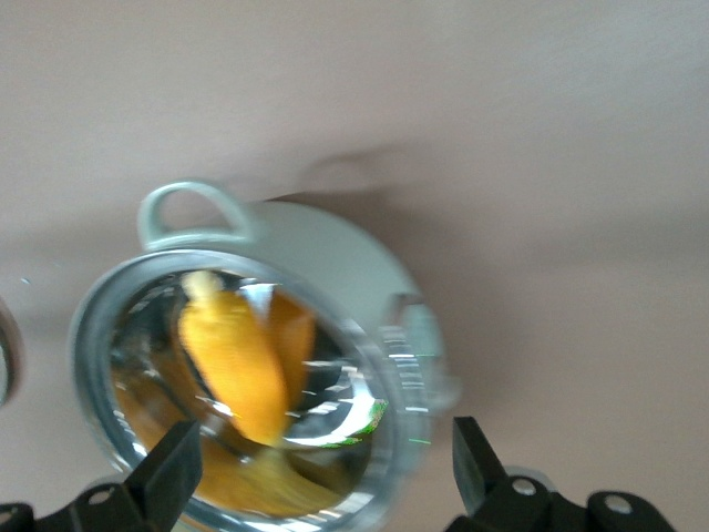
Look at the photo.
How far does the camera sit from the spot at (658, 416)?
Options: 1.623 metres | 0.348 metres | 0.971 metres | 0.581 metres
0.348 metres
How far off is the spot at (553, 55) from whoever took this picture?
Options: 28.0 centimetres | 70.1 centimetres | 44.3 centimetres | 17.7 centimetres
28.0 centimetres
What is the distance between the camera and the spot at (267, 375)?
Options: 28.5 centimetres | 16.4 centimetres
28.5 centimetres
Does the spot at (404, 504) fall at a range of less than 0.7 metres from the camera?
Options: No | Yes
Yes
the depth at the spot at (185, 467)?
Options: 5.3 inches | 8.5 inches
5.3 inches
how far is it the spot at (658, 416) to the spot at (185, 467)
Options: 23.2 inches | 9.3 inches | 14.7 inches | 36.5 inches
14.7 inches
